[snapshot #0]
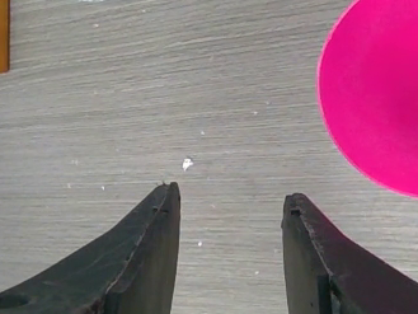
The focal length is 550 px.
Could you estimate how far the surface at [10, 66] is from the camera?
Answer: 48.0 centimetres
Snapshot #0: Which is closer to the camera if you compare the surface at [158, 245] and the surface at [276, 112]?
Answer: the surface at [158, 245]
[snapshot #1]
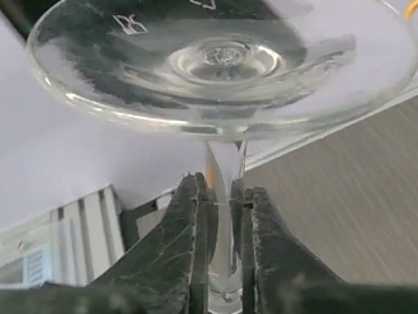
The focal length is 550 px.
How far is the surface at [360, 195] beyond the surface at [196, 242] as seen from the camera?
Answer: 50.8 centimetres
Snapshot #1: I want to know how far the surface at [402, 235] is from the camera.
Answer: 55.1 centimetres
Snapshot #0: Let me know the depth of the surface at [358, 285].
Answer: 8.0 centimetres
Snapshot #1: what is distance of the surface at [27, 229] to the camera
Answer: 75.6 centimetres
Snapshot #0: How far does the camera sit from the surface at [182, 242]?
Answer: 43.7 centimetres
